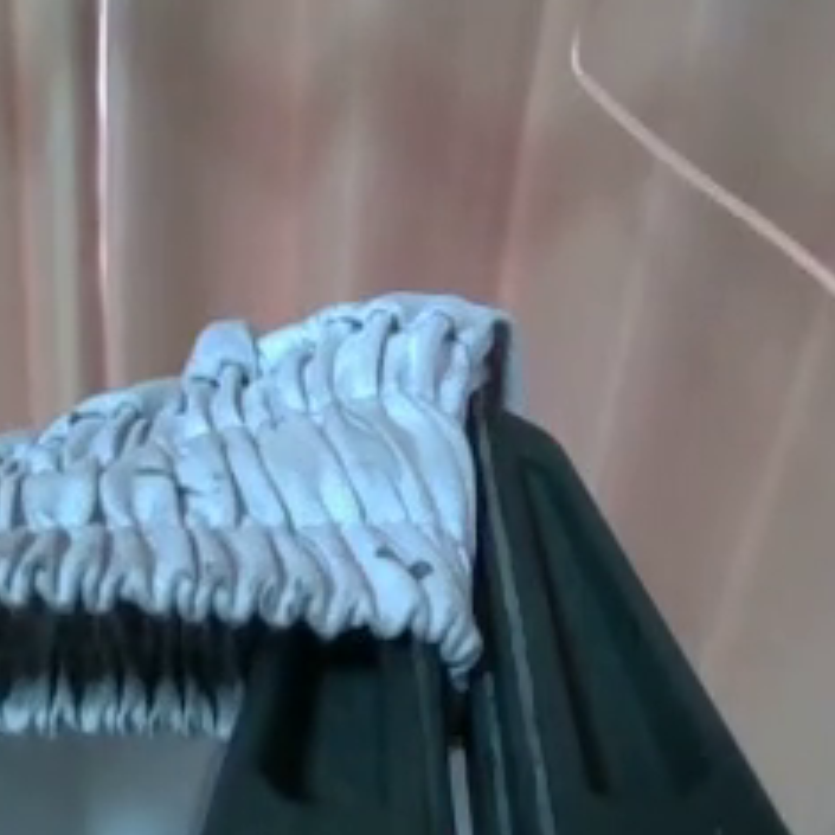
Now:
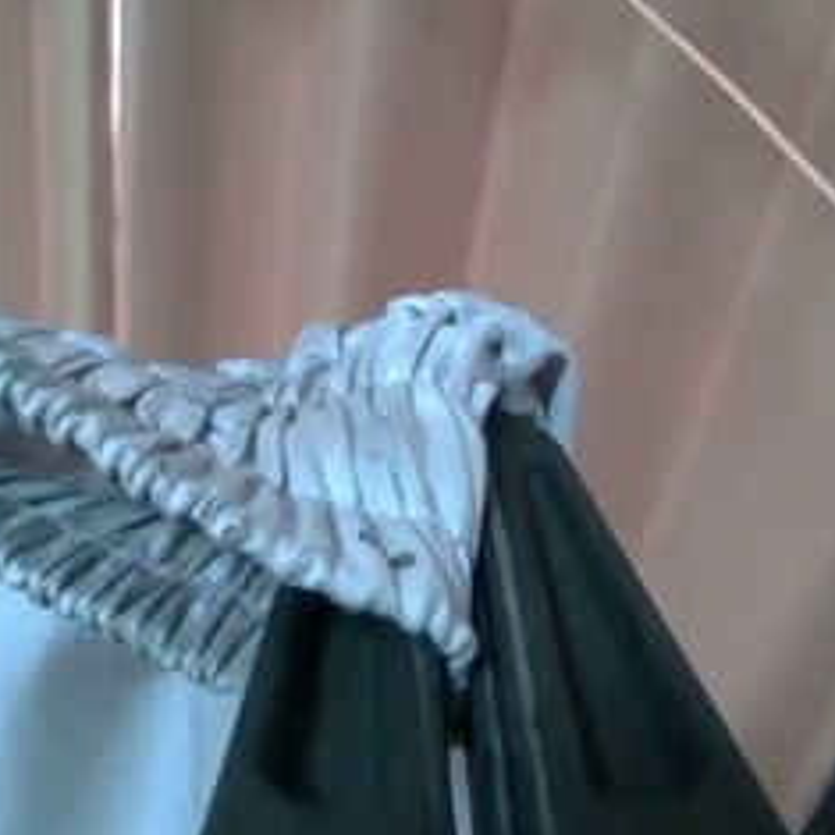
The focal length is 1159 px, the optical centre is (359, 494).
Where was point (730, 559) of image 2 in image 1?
[789, 728]
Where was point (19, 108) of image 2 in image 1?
[3, 280]
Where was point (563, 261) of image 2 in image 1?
[585, 414]
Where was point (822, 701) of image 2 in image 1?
out of view
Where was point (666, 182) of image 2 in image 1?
[692, 328]
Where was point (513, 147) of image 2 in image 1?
[524, 298]
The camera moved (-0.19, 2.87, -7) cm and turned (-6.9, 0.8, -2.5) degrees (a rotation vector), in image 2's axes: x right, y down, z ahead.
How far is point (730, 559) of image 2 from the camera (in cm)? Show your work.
In image 1: (789, 728)
Lens distortion: small
With the camera's turn undone = (789, 728) rotated by (6.9, -0.8, 2.5) degrees = (756, 602)
Parallax in y = 602 − 559 = 43 px
Pixels from centre = 602 − 494 = 108 px
Depth = (focal length × move down − pixels from centre × move ahead) ÷ parallax = (1159 × 2.87 − 108 × (-7)) ÷ 43 = (3326.33 − (-756)) ÷ 43 = 4082.33 ÷ 43 = 94.9 cm
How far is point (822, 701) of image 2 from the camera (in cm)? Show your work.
In image 1: out of view, so can't triangulate
Depth by eye ≈ 99.8 cm
